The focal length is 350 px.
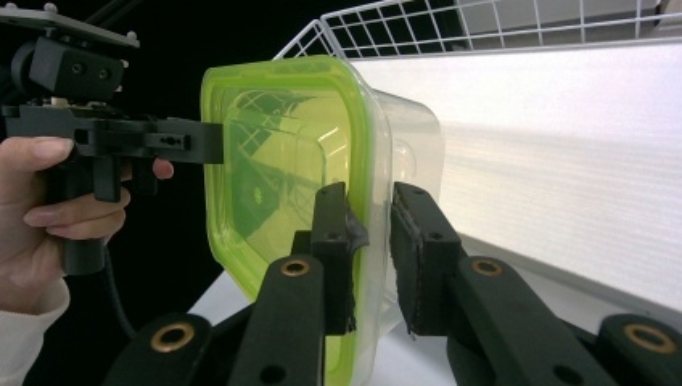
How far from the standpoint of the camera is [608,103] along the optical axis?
184 millimetres

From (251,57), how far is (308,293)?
1.229m

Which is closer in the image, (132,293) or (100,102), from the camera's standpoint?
(100,102)

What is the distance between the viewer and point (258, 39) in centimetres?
115.2

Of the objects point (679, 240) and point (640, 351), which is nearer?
point (640, 351)

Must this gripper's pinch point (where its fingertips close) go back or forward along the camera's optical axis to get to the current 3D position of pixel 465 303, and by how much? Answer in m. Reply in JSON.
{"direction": "back", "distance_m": 0.048}

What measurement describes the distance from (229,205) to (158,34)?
97.9 cm

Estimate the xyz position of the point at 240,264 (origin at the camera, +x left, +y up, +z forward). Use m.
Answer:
(0.062, -0.045, 0.217)

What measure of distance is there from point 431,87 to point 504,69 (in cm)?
5.3

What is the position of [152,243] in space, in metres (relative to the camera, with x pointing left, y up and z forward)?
(0.629, -0.171, 1.163)

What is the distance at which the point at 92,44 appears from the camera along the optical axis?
218 mm

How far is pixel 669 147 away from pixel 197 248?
4.330 ft

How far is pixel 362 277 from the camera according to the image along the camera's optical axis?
94mm

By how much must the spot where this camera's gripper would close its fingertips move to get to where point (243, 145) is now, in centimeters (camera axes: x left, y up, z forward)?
(6.4, 3.4, 8.8)

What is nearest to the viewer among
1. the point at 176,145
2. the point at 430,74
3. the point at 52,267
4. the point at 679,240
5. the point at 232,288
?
the point at 679,240

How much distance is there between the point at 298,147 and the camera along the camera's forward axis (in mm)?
174

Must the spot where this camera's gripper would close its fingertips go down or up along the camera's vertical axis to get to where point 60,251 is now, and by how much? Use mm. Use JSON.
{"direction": "down", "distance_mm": 33}

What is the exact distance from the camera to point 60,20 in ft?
0.641

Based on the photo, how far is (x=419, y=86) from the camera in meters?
0.281

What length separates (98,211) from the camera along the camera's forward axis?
8.74 inches

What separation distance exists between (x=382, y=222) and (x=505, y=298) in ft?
0.135

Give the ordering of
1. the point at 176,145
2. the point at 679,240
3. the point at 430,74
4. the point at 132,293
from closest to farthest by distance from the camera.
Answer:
1. the point at 679,240
2. the point at 176,145
3. the point at 430,74
4. the point at 132,293

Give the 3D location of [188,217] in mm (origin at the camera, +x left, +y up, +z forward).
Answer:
(527, -88, 1214)

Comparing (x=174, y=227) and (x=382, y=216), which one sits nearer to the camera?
(x=382, y=216)

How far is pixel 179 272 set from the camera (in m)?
1.258

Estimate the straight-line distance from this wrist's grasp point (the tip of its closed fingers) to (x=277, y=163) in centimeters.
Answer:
8.8

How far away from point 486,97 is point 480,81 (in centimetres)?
1.8
